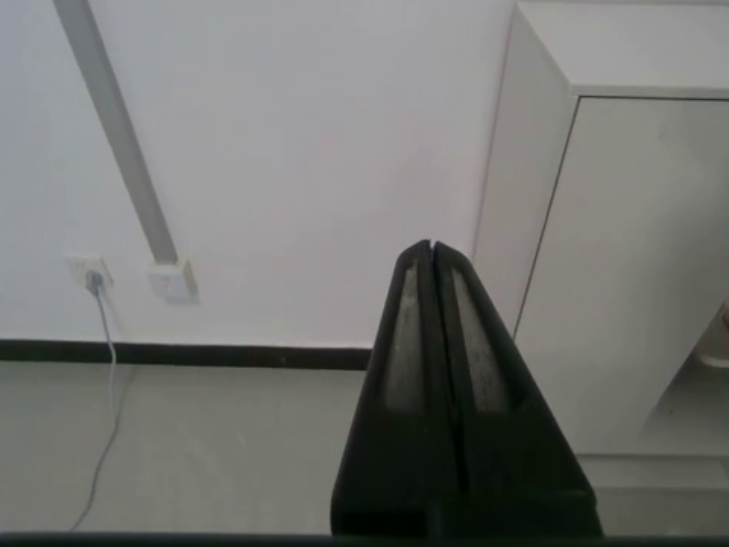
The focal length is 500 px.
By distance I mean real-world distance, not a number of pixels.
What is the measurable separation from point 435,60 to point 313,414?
702mm

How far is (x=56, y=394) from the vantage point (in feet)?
3.54

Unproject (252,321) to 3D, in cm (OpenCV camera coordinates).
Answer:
(-22.4, 9.6, 101.8)

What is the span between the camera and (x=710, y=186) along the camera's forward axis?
0.45 metres

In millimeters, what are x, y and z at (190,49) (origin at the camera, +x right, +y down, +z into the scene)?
(-229, -296, 675)

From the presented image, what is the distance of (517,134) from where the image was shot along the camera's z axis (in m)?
0.58

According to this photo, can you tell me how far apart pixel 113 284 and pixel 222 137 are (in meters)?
0.41

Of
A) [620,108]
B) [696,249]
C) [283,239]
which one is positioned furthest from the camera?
[283,239]

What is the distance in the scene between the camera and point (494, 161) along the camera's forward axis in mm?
704

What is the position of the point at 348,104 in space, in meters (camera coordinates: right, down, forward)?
(-0.022, -0.238, 0.708)

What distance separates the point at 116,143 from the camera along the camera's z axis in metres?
0.75

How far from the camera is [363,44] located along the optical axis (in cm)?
65.7

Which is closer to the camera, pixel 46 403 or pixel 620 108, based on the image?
pixel 620 108

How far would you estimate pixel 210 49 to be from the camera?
67.3cm

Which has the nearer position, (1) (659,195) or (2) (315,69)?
(1) (659,195)

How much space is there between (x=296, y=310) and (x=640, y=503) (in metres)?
0.73

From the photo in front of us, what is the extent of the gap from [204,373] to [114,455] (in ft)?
0.73

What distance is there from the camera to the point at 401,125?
72.2cm

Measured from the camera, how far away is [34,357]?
112.7cm

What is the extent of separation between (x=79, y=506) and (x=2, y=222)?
519 millimetres

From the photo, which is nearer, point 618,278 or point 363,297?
point 618,278

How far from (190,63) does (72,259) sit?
46.4 cm

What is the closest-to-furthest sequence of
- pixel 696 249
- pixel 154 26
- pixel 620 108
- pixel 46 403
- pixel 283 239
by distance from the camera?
pixel 620 108, pixel 696 249, pixel 154 26, pixel 283 239, pixel 46 403
